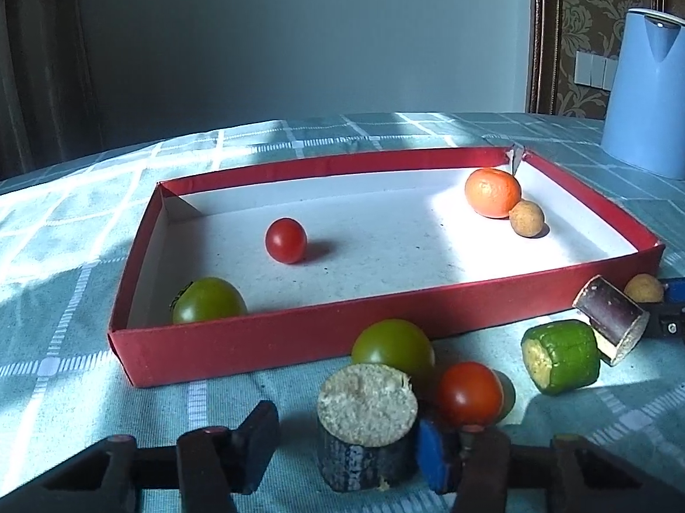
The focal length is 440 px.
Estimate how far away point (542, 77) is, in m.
0.902
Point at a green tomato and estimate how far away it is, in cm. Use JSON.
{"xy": [205, 299], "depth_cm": 18.6}
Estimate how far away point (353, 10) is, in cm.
93.4
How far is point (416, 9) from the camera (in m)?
0.922
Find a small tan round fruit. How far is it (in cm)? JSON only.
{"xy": [527, 217], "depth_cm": 28.4}
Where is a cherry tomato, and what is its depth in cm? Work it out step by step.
Location: (287, 241)
Edges: (286, 217), (286, 263)
Apparent span = 263 - 217 = 46 px
Physical span ~ 2.8 cm
Depth = focal length * physical span / apparent span = 440 * 2.8 / 46 = 26.8 cm
